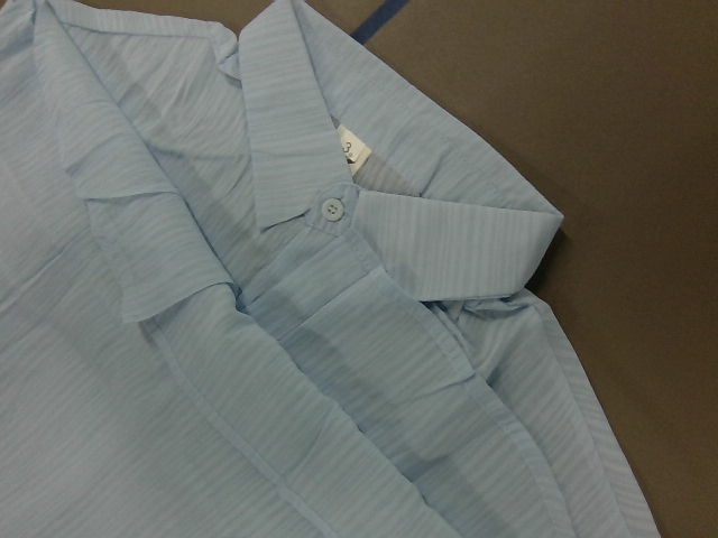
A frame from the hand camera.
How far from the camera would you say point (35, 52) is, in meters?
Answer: 0.359m.
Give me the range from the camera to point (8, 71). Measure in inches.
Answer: 14.4in.
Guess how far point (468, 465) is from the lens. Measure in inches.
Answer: 10.3in.
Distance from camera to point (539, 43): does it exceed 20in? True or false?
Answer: False.
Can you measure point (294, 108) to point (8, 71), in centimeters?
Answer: 22.6cm.
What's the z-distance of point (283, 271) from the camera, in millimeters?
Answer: 297mm.
